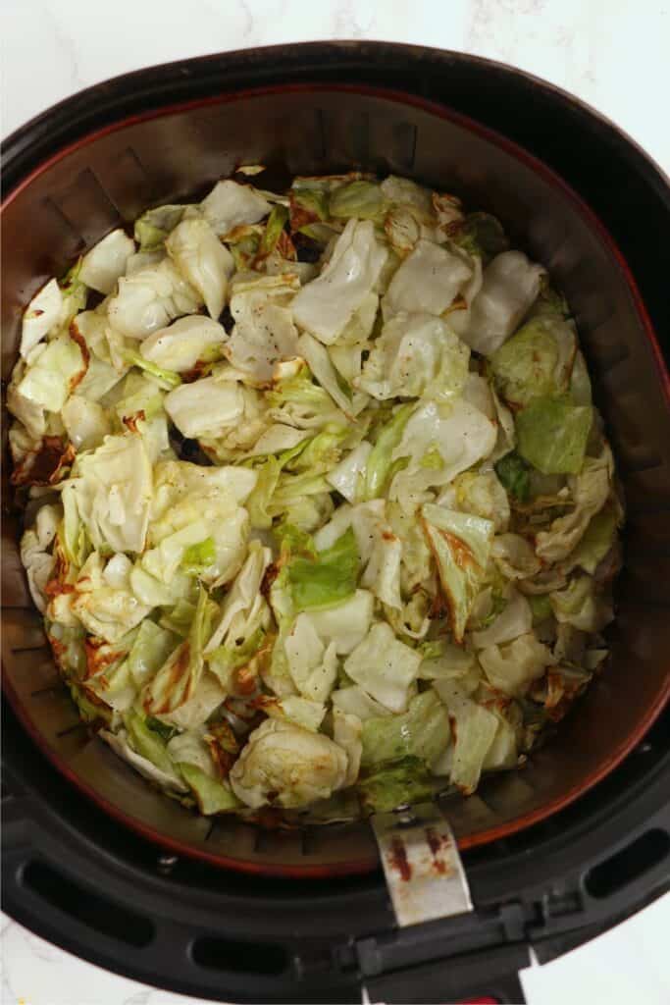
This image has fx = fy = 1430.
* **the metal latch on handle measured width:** 0.02 metres
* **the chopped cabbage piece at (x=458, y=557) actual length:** 0.04 metres
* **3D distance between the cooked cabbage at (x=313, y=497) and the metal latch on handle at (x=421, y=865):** 0.13 metres
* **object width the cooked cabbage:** 0.19 metres
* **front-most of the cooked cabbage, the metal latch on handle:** the metal latch on handle
